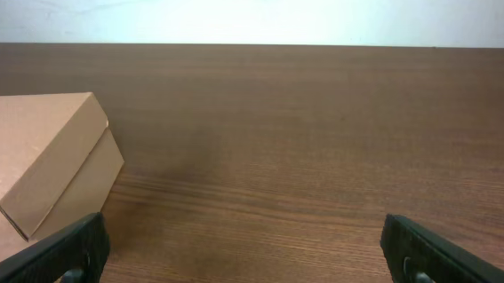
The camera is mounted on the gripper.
the container at (27,155) left/right of gripper: Left.
